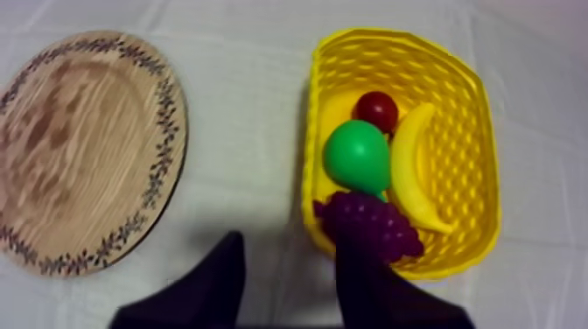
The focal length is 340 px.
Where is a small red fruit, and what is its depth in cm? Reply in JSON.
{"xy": [376, 109], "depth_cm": 33.5}
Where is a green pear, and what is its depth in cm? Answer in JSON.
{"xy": [356, 156], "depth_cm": 30.6}
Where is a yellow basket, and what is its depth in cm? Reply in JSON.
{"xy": [477, 131], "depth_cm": 30.4}
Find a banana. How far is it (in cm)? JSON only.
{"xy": [404, 170], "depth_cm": 32.5}
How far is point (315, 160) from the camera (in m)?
0.334
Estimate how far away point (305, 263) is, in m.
0.324
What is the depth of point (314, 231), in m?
0.239
